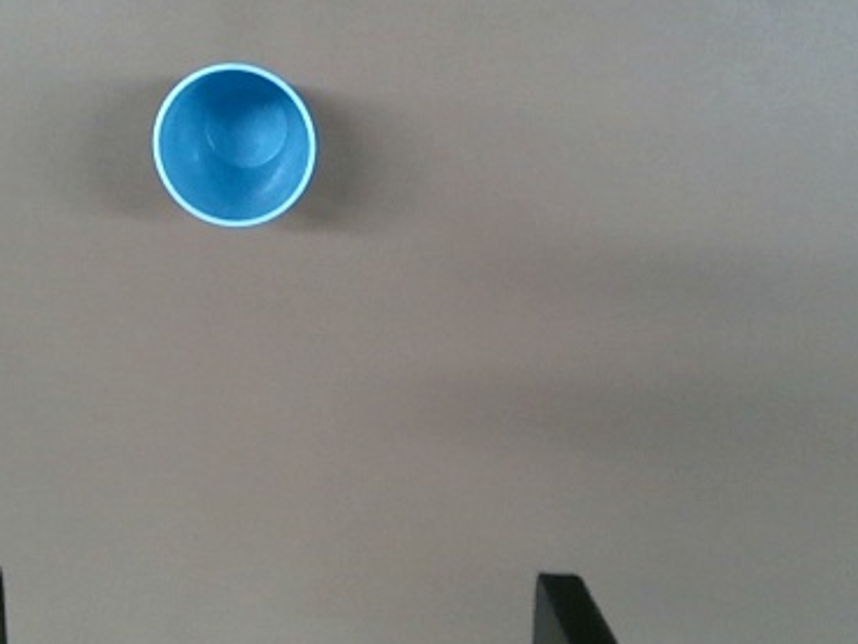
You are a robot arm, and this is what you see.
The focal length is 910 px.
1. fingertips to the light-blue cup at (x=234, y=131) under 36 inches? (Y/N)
Y.
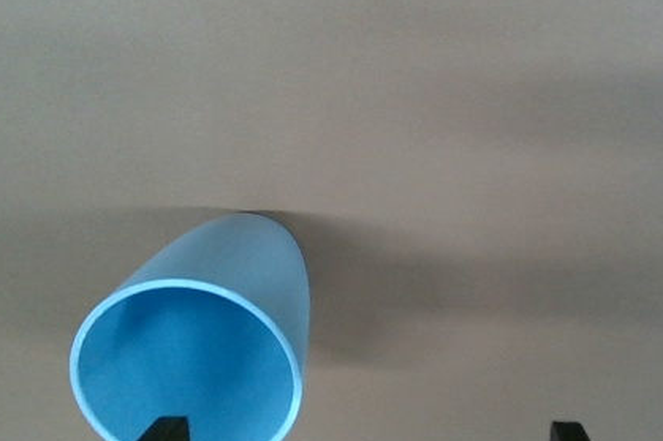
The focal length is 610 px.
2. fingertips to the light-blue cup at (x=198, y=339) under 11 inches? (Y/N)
Y.
